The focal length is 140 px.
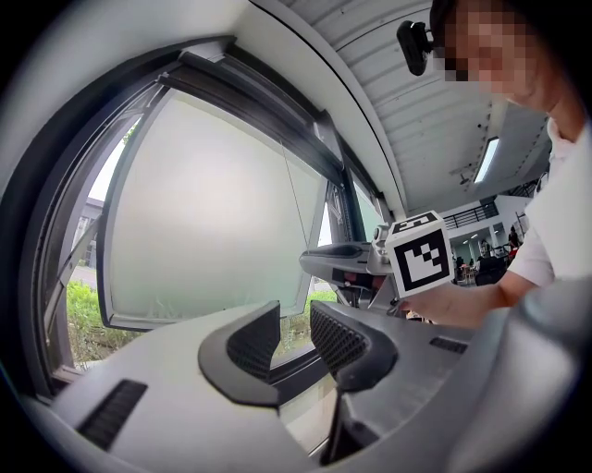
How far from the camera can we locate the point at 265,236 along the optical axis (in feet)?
1.82

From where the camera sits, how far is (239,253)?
481 millimetres

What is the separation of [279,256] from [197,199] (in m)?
0.39

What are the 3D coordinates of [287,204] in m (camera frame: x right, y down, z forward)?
(-0.036, -0.136, 0.620)

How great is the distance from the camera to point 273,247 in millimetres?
581

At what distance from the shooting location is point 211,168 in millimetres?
393

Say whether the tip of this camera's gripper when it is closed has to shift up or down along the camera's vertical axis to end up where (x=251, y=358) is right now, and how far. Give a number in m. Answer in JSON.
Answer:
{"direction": "down", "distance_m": 0.027}

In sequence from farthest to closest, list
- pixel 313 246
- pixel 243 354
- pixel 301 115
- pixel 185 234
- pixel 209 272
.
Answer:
pixel 301 115 > pixel 313 246 > pixel 209 272 > pixel 185 234 > pixel 243 354

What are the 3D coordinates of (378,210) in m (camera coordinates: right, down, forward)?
(1.328, -0.390, 2.010)

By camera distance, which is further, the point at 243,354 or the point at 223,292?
the point at 223,292

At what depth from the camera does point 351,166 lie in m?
1.41

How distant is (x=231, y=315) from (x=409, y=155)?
8.386 ft

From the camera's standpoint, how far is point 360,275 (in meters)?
0.16

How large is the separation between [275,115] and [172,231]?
515 mm

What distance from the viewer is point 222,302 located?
436 mm

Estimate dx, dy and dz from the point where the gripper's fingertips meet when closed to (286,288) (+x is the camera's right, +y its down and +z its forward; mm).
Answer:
(-50, 207, 532)

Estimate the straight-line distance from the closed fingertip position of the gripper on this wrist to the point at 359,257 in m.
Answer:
0.10

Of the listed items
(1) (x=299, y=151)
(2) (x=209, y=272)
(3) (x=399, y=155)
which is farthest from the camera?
(3) (x=399, y=155)

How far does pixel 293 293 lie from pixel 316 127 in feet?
3.94

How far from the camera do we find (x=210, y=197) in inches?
15.82

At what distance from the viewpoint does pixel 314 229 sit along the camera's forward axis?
0.72 metres

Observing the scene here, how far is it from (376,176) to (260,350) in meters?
2.26

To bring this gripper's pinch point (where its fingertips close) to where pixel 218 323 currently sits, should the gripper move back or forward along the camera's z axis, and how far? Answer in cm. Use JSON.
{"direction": "back", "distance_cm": 4.5}

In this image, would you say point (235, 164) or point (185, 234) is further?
point (235, 164)

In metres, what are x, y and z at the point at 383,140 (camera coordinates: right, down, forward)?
(1.014, -1.081, 1.269)

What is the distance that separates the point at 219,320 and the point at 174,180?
1.486 ft

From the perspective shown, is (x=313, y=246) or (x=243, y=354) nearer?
(x=243, y=354)
